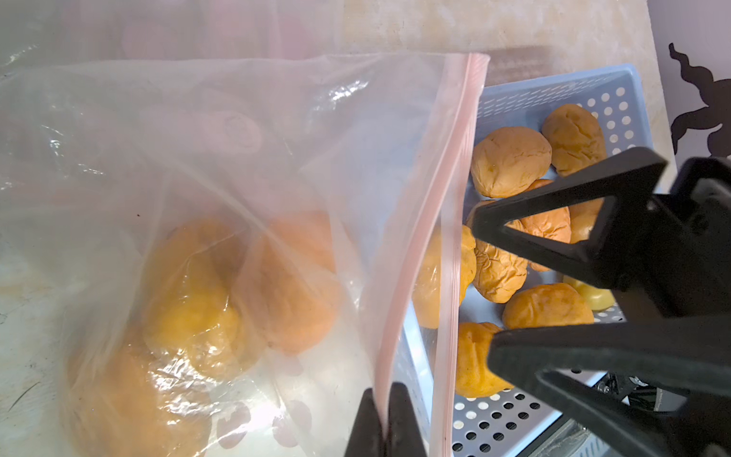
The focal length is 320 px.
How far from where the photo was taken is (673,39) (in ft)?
1.77

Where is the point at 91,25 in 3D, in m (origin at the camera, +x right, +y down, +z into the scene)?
(-0.175, -0.122, 0.212)

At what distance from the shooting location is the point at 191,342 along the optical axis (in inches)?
6.97

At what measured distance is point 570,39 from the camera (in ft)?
1.35

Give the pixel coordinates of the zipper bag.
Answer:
(216, 148)

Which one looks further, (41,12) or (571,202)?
(41,12)

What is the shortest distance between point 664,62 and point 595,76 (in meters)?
0.43

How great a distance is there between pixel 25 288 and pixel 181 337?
105mm

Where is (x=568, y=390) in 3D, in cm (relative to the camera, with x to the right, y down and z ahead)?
(6.4, 4.8, 9.8)

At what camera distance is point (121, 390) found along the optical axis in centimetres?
17.2

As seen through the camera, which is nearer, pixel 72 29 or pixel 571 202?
pixel 571 202

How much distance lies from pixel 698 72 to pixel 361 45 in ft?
2.08

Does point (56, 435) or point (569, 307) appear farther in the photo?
point (569, 307)

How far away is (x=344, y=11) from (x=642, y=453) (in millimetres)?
326

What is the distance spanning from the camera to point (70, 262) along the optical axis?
20.4 cm

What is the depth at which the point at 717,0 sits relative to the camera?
485 mm

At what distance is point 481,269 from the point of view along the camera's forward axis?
0.29m

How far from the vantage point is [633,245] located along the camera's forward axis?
14.5cm
